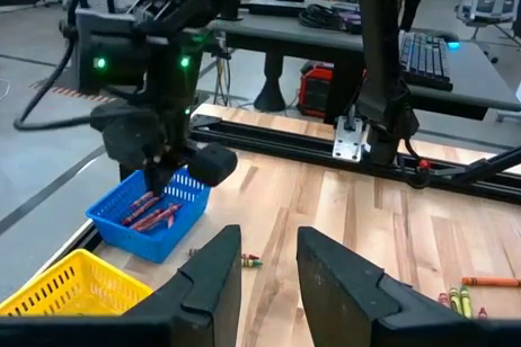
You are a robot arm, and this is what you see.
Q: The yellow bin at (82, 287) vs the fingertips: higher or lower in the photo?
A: Lower
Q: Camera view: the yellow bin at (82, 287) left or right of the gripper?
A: Left
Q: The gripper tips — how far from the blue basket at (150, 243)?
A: 35.1 centimeters
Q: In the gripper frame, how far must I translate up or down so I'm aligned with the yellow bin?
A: Down: 20.3 centimeters
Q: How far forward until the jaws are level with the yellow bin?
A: 24.8 centimeters
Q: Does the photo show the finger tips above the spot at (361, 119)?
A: No
